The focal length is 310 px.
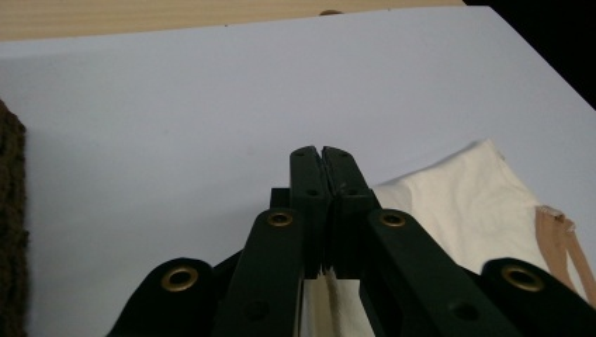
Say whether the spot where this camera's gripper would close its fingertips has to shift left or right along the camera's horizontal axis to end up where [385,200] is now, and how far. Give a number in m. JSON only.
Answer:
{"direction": "right", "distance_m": 0.059}

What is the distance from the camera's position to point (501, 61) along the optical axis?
0.375 metres

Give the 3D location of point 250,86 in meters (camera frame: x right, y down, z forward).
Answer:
(-0.041, -0.072, 0.265)

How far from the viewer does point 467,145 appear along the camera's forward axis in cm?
28.9

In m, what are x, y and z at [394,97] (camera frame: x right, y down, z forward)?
(0.094, -0.069, 0.297)

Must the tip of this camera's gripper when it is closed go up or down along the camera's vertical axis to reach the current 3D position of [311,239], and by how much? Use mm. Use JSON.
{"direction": "down", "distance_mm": 18}

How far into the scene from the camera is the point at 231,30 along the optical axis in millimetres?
294

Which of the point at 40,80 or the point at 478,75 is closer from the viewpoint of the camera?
the point at 40,80

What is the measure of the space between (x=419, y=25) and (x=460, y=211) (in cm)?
24.0

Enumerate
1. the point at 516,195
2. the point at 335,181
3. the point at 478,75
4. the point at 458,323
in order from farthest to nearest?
1. the point at 478,75
2. the point at 516,195
3. the point at 335,181
4. the point at 458,323

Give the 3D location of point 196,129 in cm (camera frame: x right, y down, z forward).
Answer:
(-7.7, -3.0, 23.2)

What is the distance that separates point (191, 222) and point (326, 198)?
13.7cm

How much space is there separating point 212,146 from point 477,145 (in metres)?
0.244

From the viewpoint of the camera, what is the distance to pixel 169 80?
24.8cm

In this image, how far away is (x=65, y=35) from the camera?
271 millimetres

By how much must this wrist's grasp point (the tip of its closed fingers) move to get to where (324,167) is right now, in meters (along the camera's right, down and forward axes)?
(0.000, -0.002, -0.002)

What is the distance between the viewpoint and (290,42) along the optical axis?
0.303 metres

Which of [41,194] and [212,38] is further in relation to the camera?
[212,38]

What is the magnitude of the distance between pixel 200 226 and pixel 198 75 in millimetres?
133

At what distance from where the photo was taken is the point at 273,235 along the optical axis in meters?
0.070

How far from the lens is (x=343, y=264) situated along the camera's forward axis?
0.086 m

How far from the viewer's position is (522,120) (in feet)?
1.074

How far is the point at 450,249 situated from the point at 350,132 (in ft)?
0.396

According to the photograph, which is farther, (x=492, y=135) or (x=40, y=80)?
(x=492, y=135)

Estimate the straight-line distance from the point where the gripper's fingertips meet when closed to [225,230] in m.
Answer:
0.112

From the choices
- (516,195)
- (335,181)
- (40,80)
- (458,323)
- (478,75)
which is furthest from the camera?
(478,75)

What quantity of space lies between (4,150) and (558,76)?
562mm
